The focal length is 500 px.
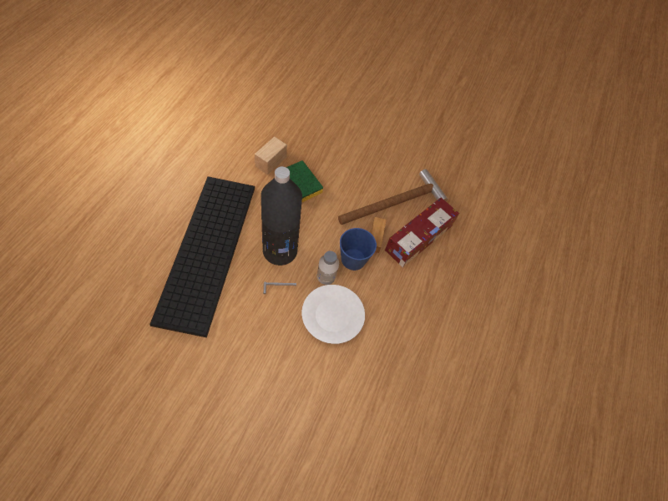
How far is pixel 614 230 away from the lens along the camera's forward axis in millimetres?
1408

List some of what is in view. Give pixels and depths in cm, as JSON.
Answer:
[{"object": "sponge", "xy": [305, 180], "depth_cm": 134.6}, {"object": "cup", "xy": [356, 248], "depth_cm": 127.6}, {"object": "bottle", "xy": [327, 268], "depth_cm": 116.0}, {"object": "block", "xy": [270, 155], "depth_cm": 133.9}]

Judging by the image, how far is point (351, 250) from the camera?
1278 millimetres

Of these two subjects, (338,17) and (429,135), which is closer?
(429,135)

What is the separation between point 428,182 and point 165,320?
30.83 inches

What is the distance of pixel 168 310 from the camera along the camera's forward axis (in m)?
1.131

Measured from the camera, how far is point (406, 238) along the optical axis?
124.0cm

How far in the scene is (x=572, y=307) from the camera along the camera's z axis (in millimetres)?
1267

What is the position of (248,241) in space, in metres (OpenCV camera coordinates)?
(-0.217, -0.022, 1.262)

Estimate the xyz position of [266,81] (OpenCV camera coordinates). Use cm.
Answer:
(-21.1, -53.0, 155.7)

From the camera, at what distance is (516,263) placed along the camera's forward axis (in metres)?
1.316

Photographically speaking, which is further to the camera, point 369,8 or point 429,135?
point 369,8

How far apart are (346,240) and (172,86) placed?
2.458ft

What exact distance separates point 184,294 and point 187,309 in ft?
0.128

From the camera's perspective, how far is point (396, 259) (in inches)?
50.13

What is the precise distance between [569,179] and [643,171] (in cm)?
25.7

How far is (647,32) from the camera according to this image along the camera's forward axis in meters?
1.910

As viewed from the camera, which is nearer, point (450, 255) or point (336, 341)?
point (336, 341)
